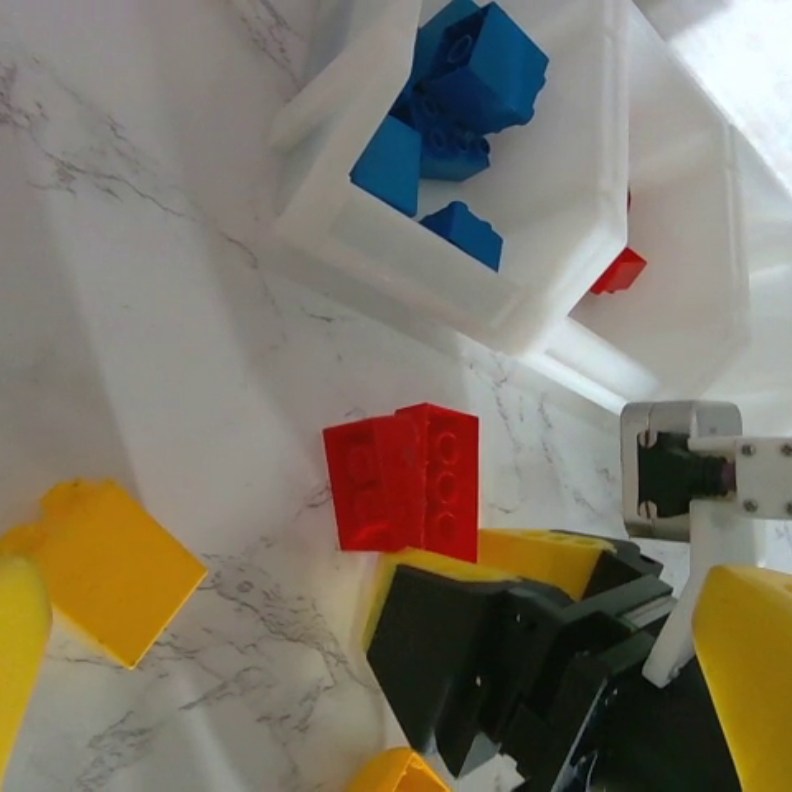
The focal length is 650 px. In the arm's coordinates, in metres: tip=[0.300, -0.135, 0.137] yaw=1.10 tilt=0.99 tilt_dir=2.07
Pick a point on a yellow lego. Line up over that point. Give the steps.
Yellow lego: at (119, 573)
Where the gripper would land: (130, 574)
Error right in the image ≈ -0.004 m
Error up in the image ≈ 0.000 m
Image right, in the arm's axes = (cos(yaw), sin(yaw)) = (cos(1.10), sin(1.10)) = (0.454, 0.891)
Image up, in the arm's axes = (-sin(yaw), cos(yaw)) = (-0.891, 0.454)
Move = error right × image right + error up × image up = -0.004 × (0.454, 0.891) + 0.000 × (-0.891, 0.454) = (-0.002, -0.004) m
Target = tip + move = (0.300, -0.135) + (-0.002, -0.004) = (0.298, -0.139) m
Distance to move = √((-0.002)² + (-0.004)²) = 0.004 m
Already lined up (within 0.02 m)? 0.004 < 0.02, so yes
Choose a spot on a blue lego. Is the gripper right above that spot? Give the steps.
Blue lego: at (456, 223)
Where the gripper would land: (130, 574)
Error right in the image ≈ 0.121 m
Error up in the image ≈ 0.141 m
Image right, in the arm's axes = (cos(yaw), sin(yaw)) = (cos(1.10), sin(1.10)) = (0.454, 0.891)
Image up, in the arm's axes = (-sin(yaw), cos(yaw)) = (-0.891, 0.454)
Move = error right × image right + error up × image up = 0.121 × (0.454, 0.891) + 0.141 × (-0.891, 0.454) = (-0.071, 0.172) m
Target = tip + move = (0.300, -0.135) + (-0.071, 0.172) = (0.229, 0.037) m
Distance to move = √((-0.071)² + 0.172²) = 0.186 m
Lined up (within 0.02 m)? 0.186 ≥ 0.02, so no
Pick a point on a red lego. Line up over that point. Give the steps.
Red lego: at (375, 466)
Where the gripper would land: (130, 574)
Error right in the image ≈ 0.086 m
Error up in the image ≈ 0.037 m
Image right, in the arm's axes = (cos(yaw), sin(yaw)) = (cos(1.10), sin(1.10)) = (0.454, 0.891)
Image up, in the arm's axes = (-sin(yaw), cos(yaw)) = (-0.891, 0.454)
Move = error right × image right + error up × image up = 0.086 × (0.454, 0.891) + 0.037 × (-0.891, 0.454) = (0.006, 0.093) m
Target = tip + move = (0.300, -0.135) + (0.006, 0.093) = (0.306, -0.042) m
Distance to move = √(0.006² + 0.093²) = 0.093 m
Already lined up (within 0.02 m)? 0.093 ≥ 0.02, so no
